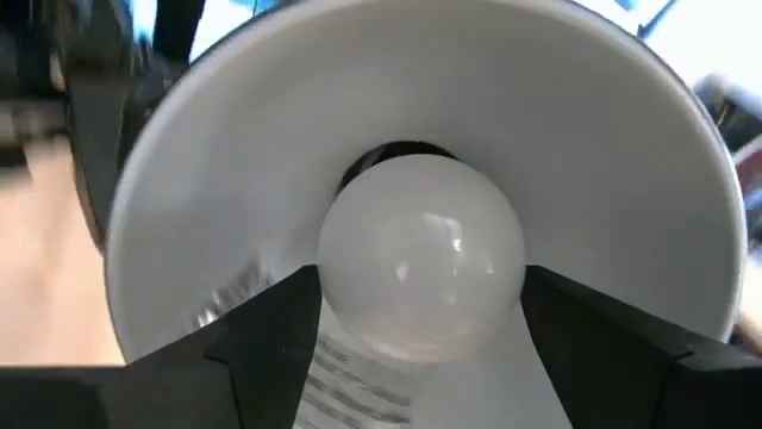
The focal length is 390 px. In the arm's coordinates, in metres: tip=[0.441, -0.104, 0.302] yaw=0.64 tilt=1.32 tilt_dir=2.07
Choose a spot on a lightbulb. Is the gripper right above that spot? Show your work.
Lightbulb: pixel (419, 259)
Spot straight below the gripper: (425, 282)
Offset right in the image ~ -0.010 m
Offset up in the image ~ -0.008 m (as if seen from straight overhead; perspective puts the point's pixel above the landing spot)
Image right, in the arm's axes = (cos(yaw), sin(yaw)) = (cos(0.64), sin(0.64)) = (0.802, 0.597)
Image up, in the arm's axes = (-sin(yaw), cos(yaw)) = (-0.597, 0.802)
Move = offset right * image right + offset up * image up = -0.010 * (0.802, 0.597) + (-0.008) * (-0.597, 0.802) = (-0.003, -0.012) m
New position = tip + move = (0.441, -0.104) + (-0.003, -0.012) = (0.438, -0.116) m
Distance to move = sqrt((-0.003)**2 + (-0.012)**2) = 0.012 m
Lined up (within 0.02 m)? 0.012 < 0.02, so yes
